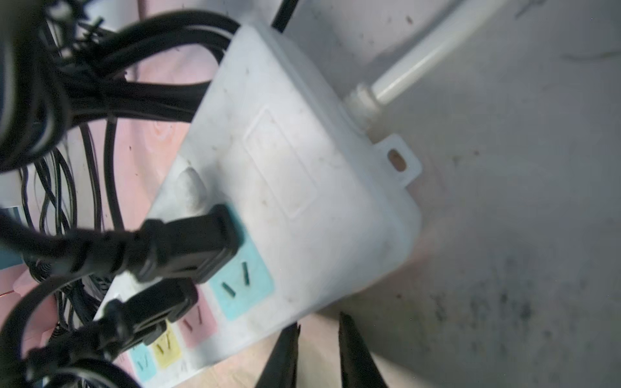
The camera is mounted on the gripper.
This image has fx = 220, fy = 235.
[request] Find the distance between the point at (x=282, y=334) and the camera. Answer in cm. Just the number.
[reply] 7.8
[request] Which of these is closer to the viewer: the point at (x=394, y=338) or the point at (x=504, y=138)?
[reply] point at (x=504, y=138)
[request] What distance separates the point at (x=465, y=58) from the point at (x=437, y=118), in cm? Just the number.
[reply] 1.6
[request] What's the distance from my viewpoint to the point at (x=465, y=58), in cm? Just the number.
[reply] 6.3
[request] the point at (x=103, y=87) further than 3cm from cam
(Y/N)
[reply] Y.
[request] If I'm looking through this camera, how far away is the point at (x=437, y=118), in cm? Just the number.
[reply] 6.8
[request] How much distance separates the camera from the point at (x=524, y=303), in cm? Just the number.
[reply] 6.4
[request] So how far is the point at (x=282, y=334) from the point at (x=394, y=338), in cm? Just the number.
[reply] 4.4
